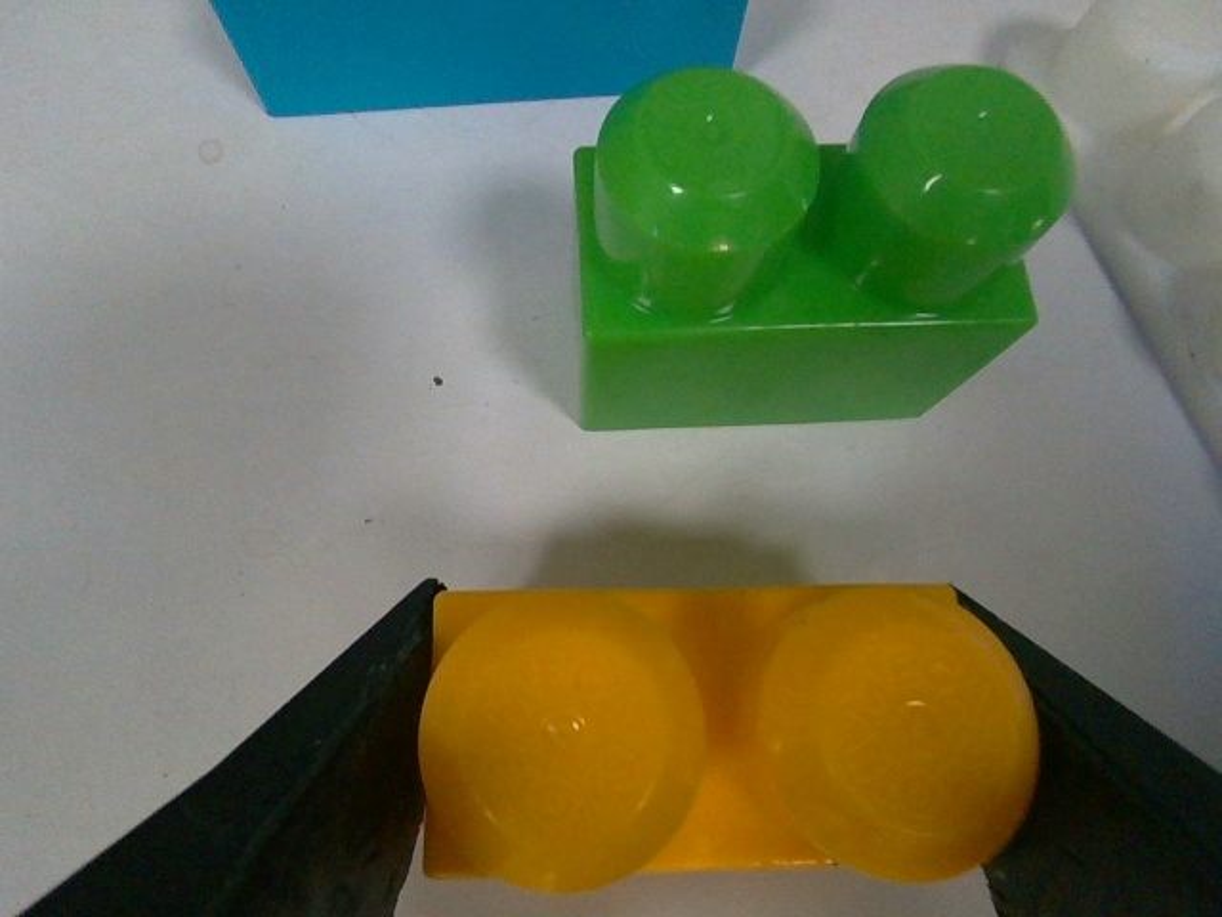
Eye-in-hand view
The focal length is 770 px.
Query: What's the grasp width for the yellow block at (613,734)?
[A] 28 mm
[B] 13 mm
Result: [A] 28 mm
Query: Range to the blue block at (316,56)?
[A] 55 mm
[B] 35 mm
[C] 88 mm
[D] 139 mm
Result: [D] 139 mm
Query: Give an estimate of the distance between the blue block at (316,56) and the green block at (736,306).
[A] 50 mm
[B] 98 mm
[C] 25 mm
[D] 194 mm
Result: [B] 98 mm
